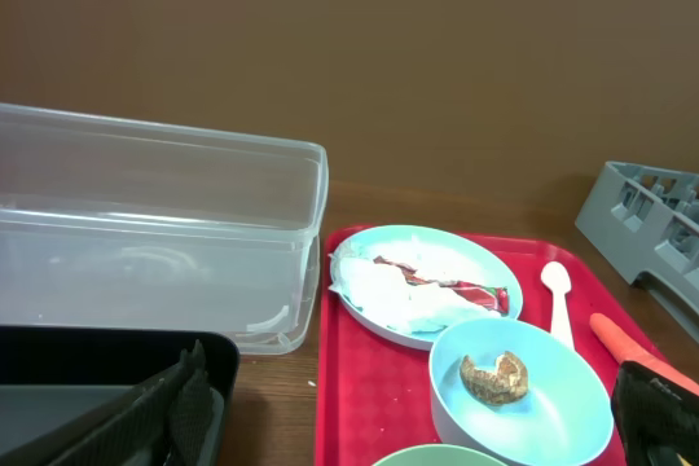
### Relative to where the small light blue bowl at [548, 429] is, is the light blue plate at [387, 233] closer to the lens or farther from it?
1) farther
2) closer
1

### Given that the small light blue bowl at [548, 429] won't move, must the light blue plate at [387, 233] go left or right to reach it?
1) left
2) right
2

### Find the light blue plate at [387, 233] in the image. Is the carrot at [625, 350] to the right or left of it?
1) right
2) left
1

### The carrot at [625, 350] stays where it is. Does the small light blue bowl at [548, 429] need to move up or down in the image to get there?
1) up
2) down
1

### With respect to the picture, does the small light blue bowl at [548, 429] head down or up to reach the light blue plate at [387, 233]?
1) down
2) up
2

### Looking at this image, if the gripper moves 40 cm forward, will the fingertips travel beyond the carrot at [625, 350]?
1) Yes
2) No
1

